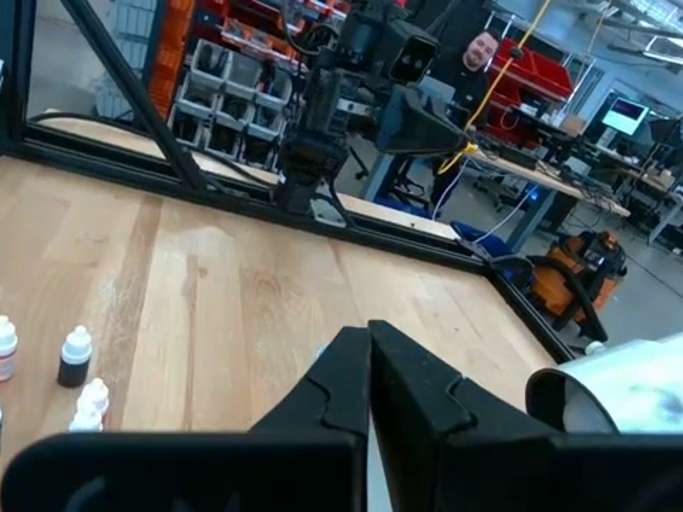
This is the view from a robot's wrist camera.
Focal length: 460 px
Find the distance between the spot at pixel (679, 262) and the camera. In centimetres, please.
Relative to the camera, the spot at pixel (679, 262) sits at a depth of 481.4 centimetres.

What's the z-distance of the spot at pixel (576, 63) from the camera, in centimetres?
In camera coordinates, the spot at pixel (576, 63) has a depth of 471.7 centimetres.

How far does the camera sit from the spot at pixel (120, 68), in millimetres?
The camera is separated from the spot at pixel (120, 68) by 496 millimetres.

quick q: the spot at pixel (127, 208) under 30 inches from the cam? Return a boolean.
true

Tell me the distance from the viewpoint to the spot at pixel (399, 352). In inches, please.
The depth of the spot at pixel (399, 352) is 3.4 inches.

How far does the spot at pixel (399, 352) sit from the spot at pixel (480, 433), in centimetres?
The actual distance between the spot at pixel (480, 433) and the spot at pixel (399, 352) is close to 3.0 centimetres.

